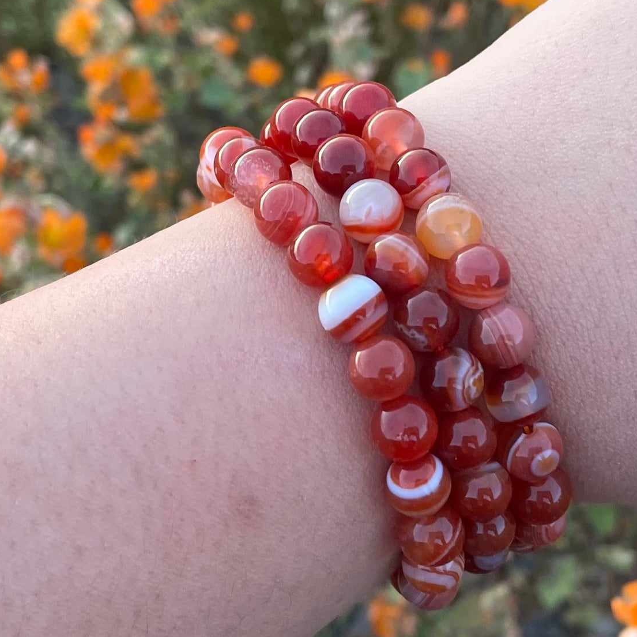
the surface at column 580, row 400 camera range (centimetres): 15.3
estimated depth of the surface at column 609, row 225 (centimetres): 15.4
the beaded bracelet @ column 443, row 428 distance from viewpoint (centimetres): 14.9
